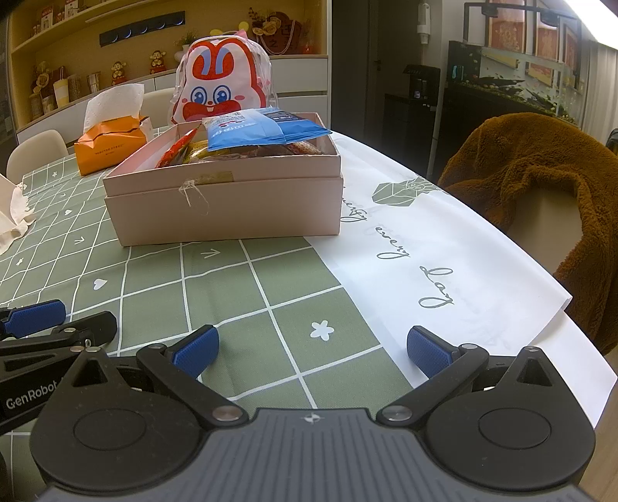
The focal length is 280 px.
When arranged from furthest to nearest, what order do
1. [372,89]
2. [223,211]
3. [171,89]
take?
[372,89] → [171,89] → [223,211]

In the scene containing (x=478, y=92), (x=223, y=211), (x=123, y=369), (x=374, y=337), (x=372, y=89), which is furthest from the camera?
(x=372, y=89)

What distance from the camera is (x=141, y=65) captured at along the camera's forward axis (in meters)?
1.048

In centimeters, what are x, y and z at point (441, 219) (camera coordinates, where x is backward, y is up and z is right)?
(-24.9, 3.9, 12.1)

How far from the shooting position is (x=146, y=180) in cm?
19.0

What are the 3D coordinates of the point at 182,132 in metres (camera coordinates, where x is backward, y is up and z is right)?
(-0.339, 0.176, -0.178)

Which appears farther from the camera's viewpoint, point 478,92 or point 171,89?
point 478,92

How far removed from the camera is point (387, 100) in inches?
80.70

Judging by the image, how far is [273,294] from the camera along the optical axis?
18.0 cm

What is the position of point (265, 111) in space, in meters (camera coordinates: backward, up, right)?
(-0.256, 0.147, -0.045)

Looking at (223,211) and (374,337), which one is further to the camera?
(223,211)

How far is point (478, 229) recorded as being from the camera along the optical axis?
0.765ft

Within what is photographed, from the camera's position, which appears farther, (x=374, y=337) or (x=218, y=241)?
(x=218, y=241)

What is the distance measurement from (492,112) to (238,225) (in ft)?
6.465

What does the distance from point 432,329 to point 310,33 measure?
5.250 ft

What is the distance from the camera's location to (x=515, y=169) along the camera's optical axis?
0.432 metres

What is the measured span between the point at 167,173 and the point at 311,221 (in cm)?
11.8

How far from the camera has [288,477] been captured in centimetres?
3.9

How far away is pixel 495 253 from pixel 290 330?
17.9cm

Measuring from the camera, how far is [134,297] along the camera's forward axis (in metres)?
0.174

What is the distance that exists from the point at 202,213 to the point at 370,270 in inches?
5.24

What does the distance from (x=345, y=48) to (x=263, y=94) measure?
2.653 m

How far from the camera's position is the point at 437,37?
1536 mm
